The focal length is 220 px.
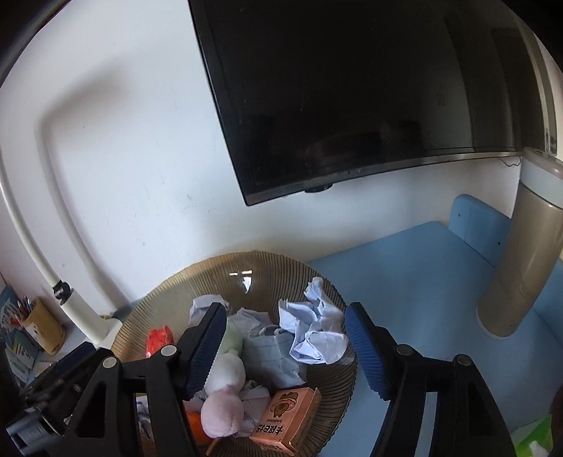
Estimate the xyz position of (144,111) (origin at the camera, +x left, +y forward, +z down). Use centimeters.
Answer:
(18.2, 22.0, -16.2)

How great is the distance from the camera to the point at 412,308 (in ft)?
0.635

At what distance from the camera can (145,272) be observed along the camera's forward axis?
0.324 metres

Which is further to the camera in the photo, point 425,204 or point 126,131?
point 425,204

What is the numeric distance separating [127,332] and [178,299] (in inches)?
3.64

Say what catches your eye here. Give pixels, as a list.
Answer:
- ribbed amber glass bowl (267, 262)

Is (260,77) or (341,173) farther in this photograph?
(341,173)

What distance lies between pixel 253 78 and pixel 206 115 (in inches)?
5.59

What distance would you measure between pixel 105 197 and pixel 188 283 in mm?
190

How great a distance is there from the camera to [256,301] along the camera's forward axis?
9.99 inches

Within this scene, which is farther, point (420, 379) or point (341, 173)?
point (341, 173)

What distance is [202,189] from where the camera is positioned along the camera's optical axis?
0.290 meters

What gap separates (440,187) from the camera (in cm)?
34.0

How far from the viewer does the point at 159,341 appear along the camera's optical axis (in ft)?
0.627

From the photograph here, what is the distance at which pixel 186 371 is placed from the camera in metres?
0.057

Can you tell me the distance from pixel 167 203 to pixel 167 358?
27.3 centimetres

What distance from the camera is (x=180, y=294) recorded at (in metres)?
0.269

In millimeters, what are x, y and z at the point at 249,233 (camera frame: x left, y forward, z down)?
(49, 334, 8)
